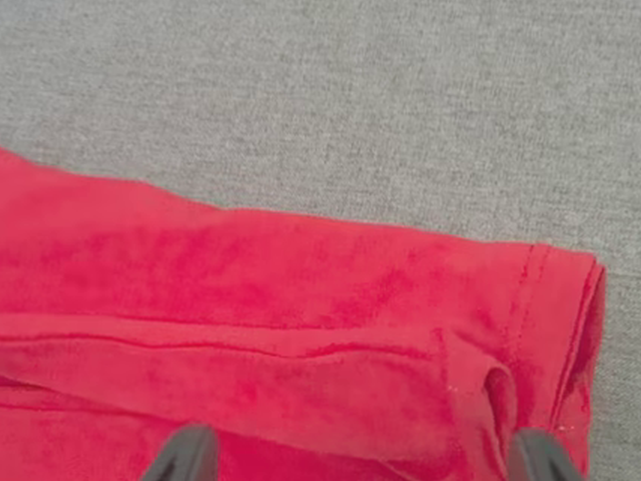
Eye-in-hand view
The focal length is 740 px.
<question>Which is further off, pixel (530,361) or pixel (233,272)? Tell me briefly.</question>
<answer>It's pixel (233,272).</answer>
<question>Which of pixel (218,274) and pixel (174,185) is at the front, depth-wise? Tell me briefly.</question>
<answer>Closer: pixel (218,274)</answer>
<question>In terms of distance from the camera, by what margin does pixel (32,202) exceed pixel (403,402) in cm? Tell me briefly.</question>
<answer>Pixel (32,202) is farther by 7.3 centimeters.</answer>
